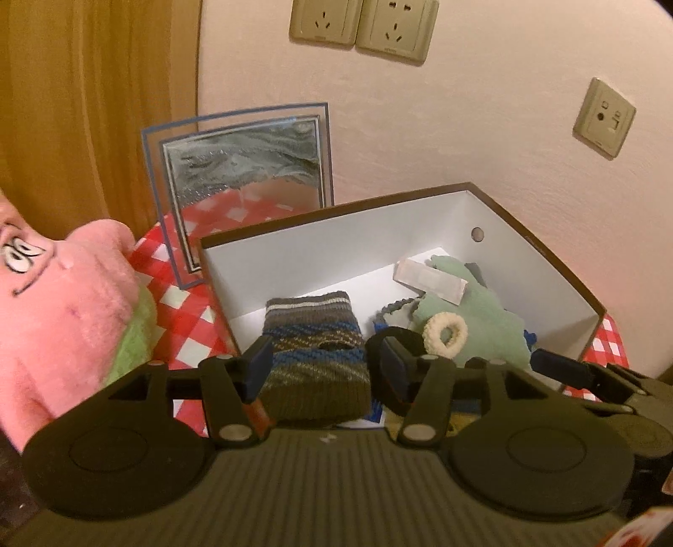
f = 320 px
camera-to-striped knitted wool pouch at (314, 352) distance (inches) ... 9.7
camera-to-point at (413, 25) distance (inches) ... 10.7
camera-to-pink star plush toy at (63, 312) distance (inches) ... 5.7
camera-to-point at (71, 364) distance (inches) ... 5.6
